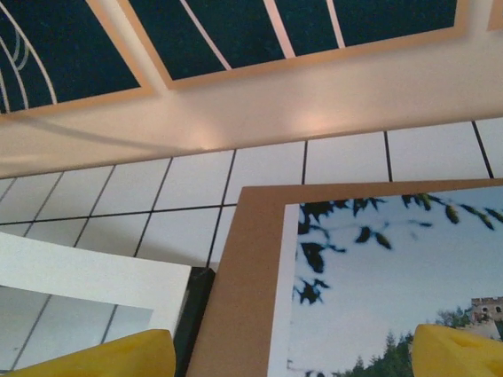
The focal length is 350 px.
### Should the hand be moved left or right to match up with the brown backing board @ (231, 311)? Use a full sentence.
Compared with the jaws, the brown backing board @ (231, 311) is off to the left.

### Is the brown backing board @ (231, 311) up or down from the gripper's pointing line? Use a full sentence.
In the gripper's frame, the vertical direction toward the brown backing board @ (231, 311) is down.

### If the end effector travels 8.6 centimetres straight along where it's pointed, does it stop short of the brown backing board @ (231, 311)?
yes

